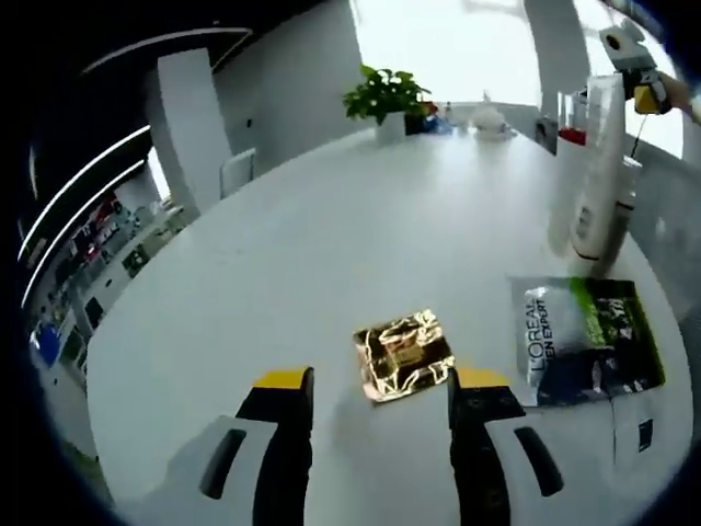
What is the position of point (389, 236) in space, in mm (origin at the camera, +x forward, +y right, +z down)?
(279, 19, -41)

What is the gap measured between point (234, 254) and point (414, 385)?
343 millimetres

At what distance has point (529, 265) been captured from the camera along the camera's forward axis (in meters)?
0.191

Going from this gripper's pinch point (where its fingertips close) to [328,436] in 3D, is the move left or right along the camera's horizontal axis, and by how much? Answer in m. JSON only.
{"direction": "left", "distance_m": 0.026}

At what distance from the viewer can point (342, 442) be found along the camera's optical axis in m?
0.113

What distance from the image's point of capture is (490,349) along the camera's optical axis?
0.467ft

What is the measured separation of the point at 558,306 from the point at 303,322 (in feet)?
0.726

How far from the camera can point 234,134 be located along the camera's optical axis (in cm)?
228.4

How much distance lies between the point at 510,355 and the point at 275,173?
3.336ft

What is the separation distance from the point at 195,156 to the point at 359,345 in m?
2.647

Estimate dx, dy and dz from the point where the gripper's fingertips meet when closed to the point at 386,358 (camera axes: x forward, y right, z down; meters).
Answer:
(0.032, 0.011, 0.013)

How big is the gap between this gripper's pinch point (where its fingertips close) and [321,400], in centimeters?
5.3

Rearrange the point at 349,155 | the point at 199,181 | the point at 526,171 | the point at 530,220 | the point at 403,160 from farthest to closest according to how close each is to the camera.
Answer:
the point at 199,181, the point at 349,155, the point at 403,160, the point at 526,171, the point at 530,220

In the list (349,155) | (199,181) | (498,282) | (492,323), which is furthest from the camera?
(199,181)

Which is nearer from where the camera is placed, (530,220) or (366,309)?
(366,309)

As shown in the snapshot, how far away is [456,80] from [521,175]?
6.198 ft

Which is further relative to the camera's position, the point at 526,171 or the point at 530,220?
the point at 526,171

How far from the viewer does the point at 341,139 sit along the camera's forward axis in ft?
4.326

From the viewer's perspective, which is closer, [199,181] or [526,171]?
[526,171]

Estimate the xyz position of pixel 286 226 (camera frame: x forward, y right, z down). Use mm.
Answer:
(371, -148, -74)

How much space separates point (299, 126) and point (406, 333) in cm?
276.7

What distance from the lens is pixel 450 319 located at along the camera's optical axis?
0.170m

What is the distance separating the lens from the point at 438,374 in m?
0.139

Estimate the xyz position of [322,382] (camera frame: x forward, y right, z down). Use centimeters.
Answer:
(14.9, -3.6, 8.1)

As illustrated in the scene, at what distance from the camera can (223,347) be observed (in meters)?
0.188

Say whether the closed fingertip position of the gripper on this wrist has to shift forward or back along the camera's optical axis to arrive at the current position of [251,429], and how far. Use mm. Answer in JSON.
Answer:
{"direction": "back", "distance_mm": 71}

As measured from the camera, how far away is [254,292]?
0.248 meters
